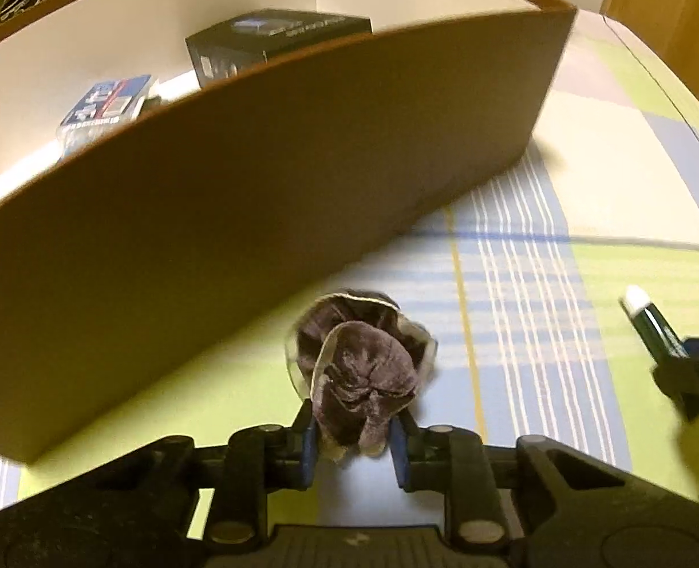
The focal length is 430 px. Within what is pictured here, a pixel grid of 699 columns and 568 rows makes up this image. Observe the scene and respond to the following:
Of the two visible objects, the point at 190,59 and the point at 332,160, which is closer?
the point at 332,160

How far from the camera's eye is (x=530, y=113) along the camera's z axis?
215 mm

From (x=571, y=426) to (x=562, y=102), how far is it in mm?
277

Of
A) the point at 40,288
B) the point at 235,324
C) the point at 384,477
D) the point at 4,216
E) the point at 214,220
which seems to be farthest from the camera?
the point at 235,324

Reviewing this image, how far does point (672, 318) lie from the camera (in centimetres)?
20.0

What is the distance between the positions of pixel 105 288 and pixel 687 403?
0.26m

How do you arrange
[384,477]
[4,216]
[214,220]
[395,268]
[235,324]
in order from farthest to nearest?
[395,268], [235,324], [384,477], [214,220], [4,216]

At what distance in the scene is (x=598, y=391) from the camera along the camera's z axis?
17.7 cm

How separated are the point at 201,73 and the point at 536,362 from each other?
29.7 centimetres

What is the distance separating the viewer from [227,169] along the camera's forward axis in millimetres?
120

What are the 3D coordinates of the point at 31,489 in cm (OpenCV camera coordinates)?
(-14.9, 9.3, 14.0)

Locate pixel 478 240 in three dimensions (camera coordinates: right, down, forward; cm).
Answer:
(7.0, -2.4, 22.5)

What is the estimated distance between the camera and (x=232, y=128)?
11.0cm

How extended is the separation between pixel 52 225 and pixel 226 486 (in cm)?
7.9

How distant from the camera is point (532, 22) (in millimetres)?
150

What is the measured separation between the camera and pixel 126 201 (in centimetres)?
10.4

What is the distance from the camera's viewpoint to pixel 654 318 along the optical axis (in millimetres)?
184

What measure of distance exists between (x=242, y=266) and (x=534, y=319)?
0.14 metres

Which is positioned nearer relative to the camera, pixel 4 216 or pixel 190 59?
pixel 4 216

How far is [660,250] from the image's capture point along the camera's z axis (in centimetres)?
22.8

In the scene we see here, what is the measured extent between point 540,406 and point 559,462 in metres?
0.10

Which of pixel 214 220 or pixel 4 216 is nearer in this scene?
pixel 4 216

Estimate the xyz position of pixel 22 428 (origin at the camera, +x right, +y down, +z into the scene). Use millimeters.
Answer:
(-134, 56, 129)
